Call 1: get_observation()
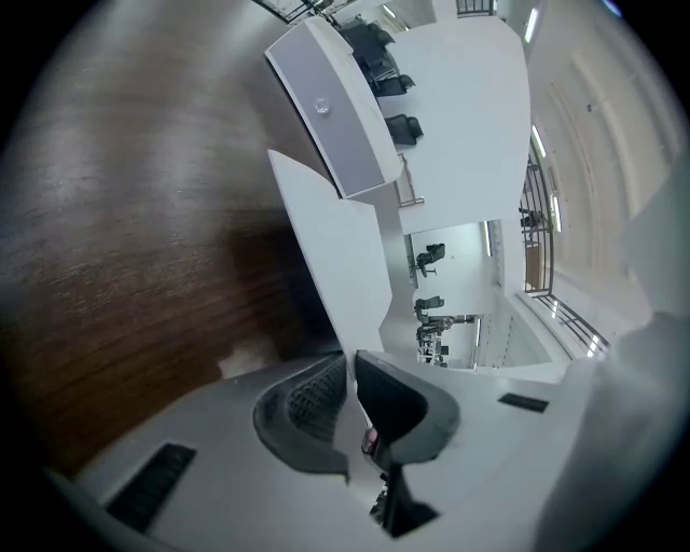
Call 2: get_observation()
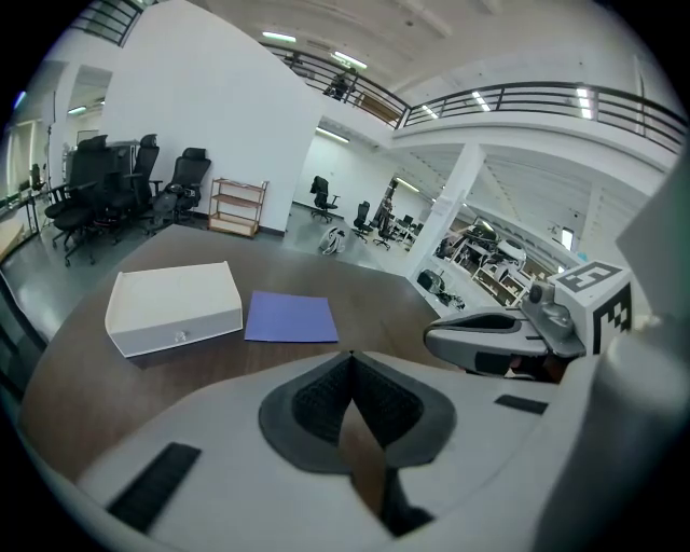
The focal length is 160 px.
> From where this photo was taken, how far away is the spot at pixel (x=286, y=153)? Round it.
2.0 m
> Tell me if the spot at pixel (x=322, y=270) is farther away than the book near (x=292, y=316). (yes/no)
yes
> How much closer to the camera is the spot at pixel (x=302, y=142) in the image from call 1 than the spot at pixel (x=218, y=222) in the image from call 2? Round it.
1.7 m
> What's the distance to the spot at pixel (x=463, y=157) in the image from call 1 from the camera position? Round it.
1.7 m
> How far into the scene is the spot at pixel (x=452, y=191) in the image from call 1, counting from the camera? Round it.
2.0 m
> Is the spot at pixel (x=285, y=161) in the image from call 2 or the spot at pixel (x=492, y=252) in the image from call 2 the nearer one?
the spot at pixel (x=492, y=252) in the image from call 2
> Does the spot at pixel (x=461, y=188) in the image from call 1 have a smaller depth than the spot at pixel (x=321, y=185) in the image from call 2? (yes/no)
yes
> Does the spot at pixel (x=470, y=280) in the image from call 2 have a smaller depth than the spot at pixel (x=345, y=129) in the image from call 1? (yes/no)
no
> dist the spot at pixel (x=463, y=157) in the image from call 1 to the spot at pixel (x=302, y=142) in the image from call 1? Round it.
2.8 m
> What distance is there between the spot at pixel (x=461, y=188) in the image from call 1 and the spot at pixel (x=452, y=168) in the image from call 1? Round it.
0.3 m
